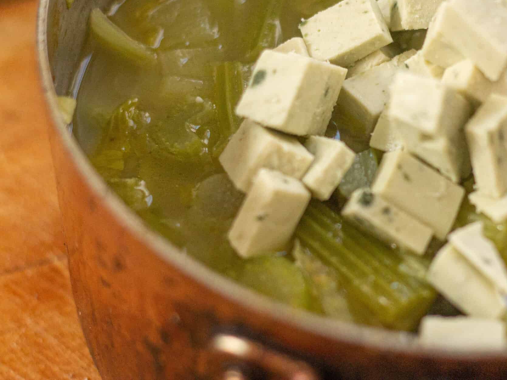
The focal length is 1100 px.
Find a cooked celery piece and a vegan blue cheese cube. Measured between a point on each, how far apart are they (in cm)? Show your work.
Cooked celery piece: at (365, 267), depth ~ 24.2 cm
Vegan blue cheese cube: at (484, 26), depth ~ 24.5 cm
Difference in the image plane ~ 6.0 cm
Depth difference = 24.5 - 24.2 = 0.3 cm
Straight-line distance = sqrt(difference in the image plane**2 + depth difference**2) = sqrt(6.0**2 + 0.3**2) = 6.0 cm
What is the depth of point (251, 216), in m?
0.243
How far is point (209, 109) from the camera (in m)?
0.280
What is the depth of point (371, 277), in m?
0.241
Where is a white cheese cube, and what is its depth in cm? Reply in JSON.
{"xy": [292, 93], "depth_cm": 25.6}
